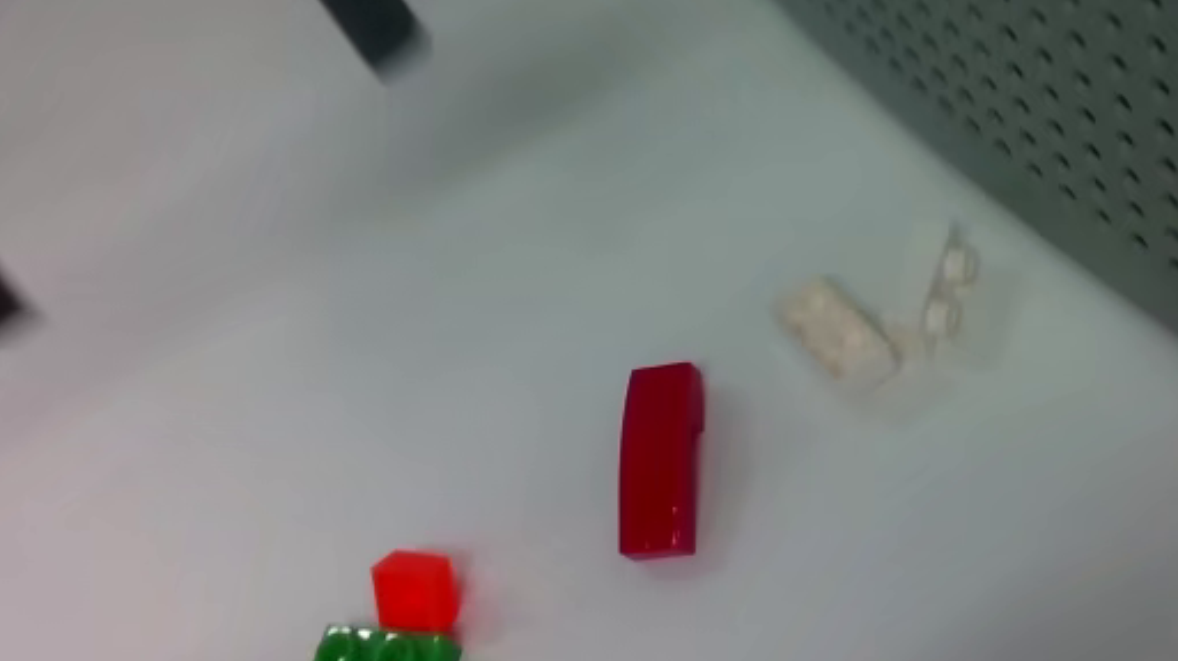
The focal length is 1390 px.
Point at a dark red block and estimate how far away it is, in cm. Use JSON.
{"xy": [662, 460], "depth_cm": 31.5}
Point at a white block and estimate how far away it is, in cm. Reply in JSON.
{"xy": [837, 331], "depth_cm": 33.3}
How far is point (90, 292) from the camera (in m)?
0.44
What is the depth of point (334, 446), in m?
0.37
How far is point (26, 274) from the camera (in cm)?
45.8
